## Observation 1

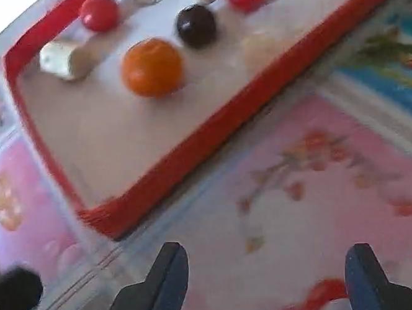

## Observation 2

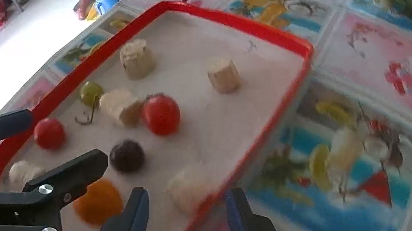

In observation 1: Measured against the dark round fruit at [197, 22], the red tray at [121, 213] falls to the left in the image.
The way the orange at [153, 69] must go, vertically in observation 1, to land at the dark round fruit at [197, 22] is up.
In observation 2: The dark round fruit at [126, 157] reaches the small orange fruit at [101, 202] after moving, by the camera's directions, 1.3 cm left, 2.9 cm down and 2.5 cm back.
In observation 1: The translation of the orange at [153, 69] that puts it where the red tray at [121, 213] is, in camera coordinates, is 0.4 cm left, 7.2 cm down and 3.5 cm back.
